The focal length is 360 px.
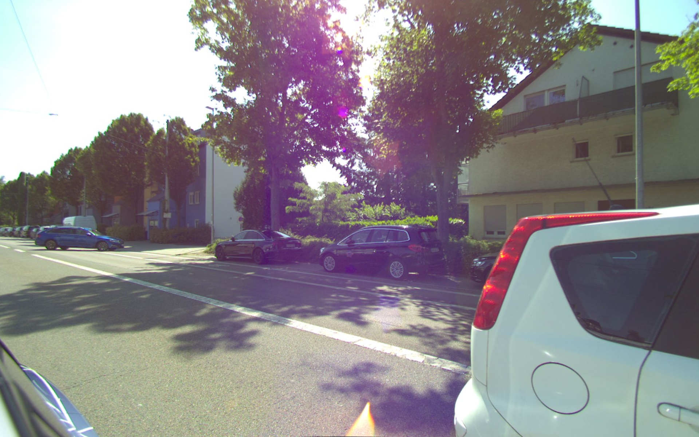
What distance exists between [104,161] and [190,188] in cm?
933

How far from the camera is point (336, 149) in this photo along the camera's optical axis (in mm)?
19820

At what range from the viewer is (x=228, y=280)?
10068mm

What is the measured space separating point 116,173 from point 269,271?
105 ft

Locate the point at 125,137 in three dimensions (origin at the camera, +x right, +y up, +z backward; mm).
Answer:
(-22627, 8024, -37565)

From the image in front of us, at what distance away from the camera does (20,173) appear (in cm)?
7039

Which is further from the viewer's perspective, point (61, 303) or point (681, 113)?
point (681, 113)

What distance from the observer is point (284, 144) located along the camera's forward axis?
1763 centimetres

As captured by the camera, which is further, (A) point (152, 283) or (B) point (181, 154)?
(B) point (181, 154)

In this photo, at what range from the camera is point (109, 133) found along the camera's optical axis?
38.2 metres

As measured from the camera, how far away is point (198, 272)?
1222cm

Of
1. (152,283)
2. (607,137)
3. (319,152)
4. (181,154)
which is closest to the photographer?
(152,283)

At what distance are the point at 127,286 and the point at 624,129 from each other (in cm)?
1897

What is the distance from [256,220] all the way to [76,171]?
4273 centimetres

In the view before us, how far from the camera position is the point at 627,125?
15.3 meters

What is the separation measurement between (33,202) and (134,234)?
43900mm

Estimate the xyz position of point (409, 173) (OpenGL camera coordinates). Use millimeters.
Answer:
(6165, 4044, -34417)

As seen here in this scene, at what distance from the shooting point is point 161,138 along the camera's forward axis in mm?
32114

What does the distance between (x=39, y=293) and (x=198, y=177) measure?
29.1 metres

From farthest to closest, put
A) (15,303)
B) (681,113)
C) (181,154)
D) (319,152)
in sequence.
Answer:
(181,154)
(319,152)
(681,113)
(15,303)

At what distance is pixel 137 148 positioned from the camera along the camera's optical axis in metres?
38.0

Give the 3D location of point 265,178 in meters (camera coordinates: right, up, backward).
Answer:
(-5.52, 2.64, -25.57)

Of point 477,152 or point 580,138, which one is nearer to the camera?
point 477,152
